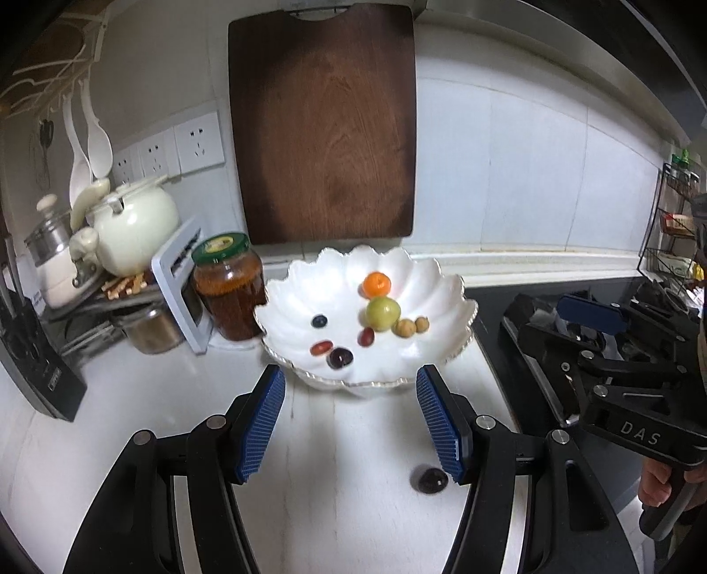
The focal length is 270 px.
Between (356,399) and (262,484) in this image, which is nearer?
(262,484)

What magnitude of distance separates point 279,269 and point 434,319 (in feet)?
0.923

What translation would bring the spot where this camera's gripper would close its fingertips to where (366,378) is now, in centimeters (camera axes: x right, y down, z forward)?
(1.9, 5.8, 18.4)

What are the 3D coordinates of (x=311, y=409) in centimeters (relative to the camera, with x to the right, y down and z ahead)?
(-4.5, 12.6, 29.4)

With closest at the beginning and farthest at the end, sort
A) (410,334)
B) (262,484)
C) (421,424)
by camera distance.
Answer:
(262,484)
(421,424)
(410,334)

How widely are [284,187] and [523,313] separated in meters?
0.393

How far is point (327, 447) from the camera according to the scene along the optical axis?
0.835 ft

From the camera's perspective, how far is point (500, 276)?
0.492m

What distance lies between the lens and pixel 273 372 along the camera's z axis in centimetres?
11.0

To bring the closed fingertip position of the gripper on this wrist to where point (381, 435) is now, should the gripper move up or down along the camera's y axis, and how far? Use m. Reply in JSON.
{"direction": "down", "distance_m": 0.109}

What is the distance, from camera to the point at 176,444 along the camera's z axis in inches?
2.59

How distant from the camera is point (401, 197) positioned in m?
0.388

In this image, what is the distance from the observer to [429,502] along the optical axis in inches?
7.74

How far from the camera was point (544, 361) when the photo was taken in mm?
115

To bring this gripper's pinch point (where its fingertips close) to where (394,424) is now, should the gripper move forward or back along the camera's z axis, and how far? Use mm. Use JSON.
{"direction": "forward", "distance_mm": 142}

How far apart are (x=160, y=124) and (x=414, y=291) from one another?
0.523m

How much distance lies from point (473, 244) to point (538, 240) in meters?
0.170

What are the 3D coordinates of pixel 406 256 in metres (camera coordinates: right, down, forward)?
(0.093, -0.072, 0.442)

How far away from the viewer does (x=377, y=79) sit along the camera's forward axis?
0.282 m

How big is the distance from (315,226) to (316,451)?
0.318 m

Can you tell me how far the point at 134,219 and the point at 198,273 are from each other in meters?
0.127

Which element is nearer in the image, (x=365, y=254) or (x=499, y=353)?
(x=499, y=353)

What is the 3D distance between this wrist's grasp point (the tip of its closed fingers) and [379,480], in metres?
0.170

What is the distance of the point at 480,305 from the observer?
1.372 ft

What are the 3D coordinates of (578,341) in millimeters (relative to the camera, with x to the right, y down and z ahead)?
(114, 21, 100)

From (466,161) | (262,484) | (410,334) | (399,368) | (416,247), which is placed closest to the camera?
(262,484)

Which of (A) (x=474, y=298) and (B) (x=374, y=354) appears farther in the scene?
(A) (x=474, y=298)
